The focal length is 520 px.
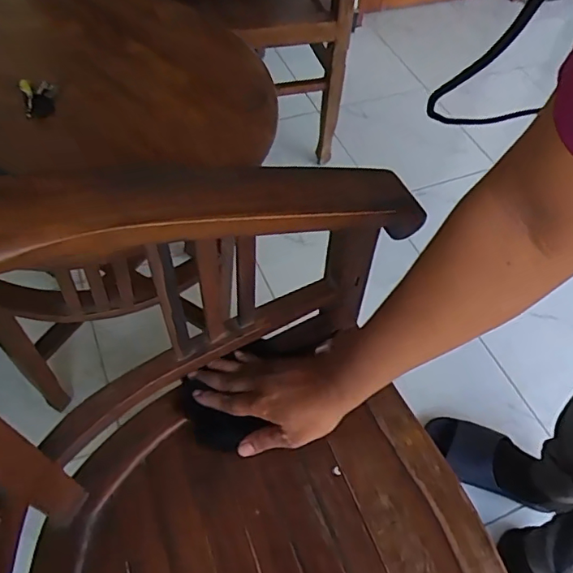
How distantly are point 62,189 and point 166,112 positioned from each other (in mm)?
318

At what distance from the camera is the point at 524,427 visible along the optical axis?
1.08 metres

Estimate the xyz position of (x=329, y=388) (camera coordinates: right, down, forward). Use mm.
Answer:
(43, 101, 516)

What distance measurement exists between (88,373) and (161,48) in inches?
27.54

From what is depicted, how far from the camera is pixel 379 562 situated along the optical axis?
534mm

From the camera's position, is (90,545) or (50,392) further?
(50,392)

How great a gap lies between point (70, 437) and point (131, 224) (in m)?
0.24

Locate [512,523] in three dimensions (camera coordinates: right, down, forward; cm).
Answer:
(41.4, 43.5, 95.6)

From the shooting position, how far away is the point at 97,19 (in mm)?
723

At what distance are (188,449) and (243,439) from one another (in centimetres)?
6.7

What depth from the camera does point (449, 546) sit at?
0.54 metres

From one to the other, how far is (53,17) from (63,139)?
23.2 centimetres

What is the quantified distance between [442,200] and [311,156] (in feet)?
1.33

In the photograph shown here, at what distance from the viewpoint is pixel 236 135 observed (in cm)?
62.8

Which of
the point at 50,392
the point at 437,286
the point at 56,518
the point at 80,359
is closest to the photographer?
the point at 437,286

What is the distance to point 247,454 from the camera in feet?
1.88

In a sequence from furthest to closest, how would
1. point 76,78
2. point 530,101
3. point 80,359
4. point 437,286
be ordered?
point 530,101, point 80,359, point 76,78, point 437,286

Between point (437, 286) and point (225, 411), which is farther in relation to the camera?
point (225, 411)

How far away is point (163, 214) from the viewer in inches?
14.65

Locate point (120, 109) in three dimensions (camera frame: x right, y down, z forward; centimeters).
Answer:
(-20.2, -21.6, 63.4)

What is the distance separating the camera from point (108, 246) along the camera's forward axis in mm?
359

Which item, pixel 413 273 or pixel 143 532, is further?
pixel 143 532

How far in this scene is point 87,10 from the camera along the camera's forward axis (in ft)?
2.39
